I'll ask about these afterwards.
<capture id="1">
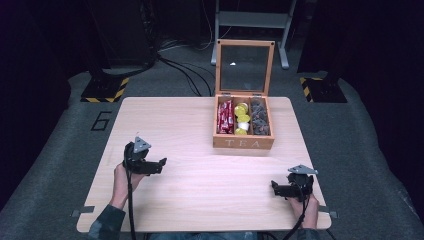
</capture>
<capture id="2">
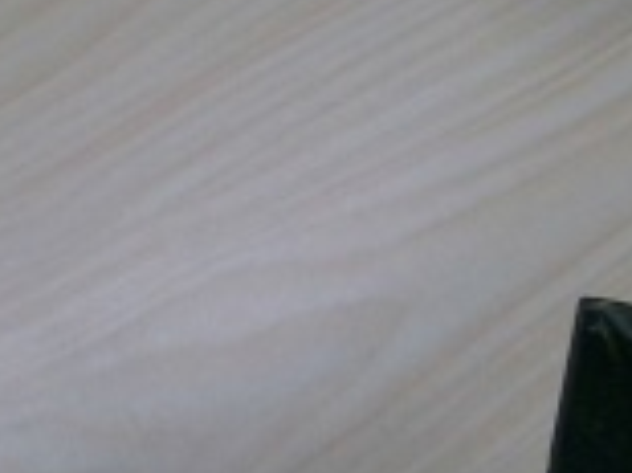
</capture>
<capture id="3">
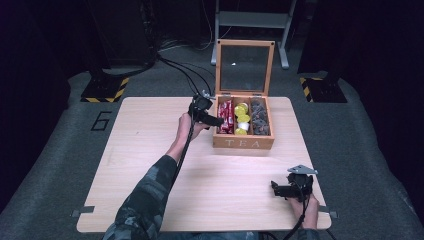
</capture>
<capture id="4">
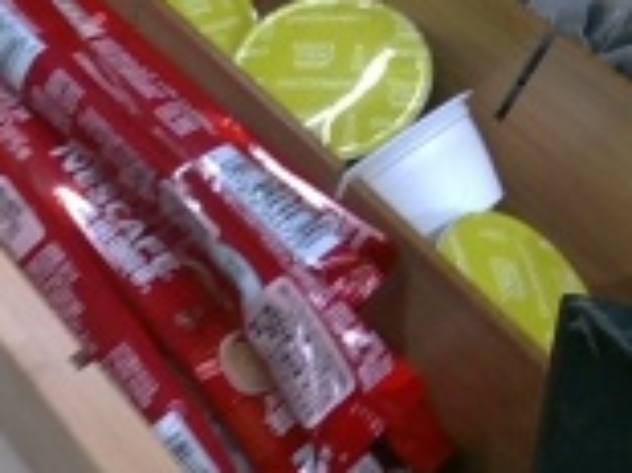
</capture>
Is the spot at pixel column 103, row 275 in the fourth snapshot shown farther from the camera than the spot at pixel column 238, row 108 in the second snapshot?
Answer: Nope
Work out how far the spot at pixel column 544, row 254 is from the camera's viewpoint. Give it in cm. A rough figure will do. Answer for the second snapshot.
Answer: 22
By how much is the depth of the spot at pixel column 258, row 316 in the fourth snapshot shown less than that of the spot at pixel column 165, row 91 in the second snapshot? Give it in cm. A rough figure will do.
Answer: 8
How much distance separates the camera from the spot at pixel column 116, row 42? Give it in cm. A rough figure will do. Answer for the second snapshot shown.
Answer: 25
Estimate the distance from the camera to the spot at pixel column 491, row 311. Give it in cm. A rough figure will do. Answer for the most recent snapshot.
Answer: 19
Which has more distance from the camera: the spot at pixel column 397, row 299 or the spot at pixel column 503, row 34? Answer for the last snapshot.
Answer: spot at pixel column 503, row 34
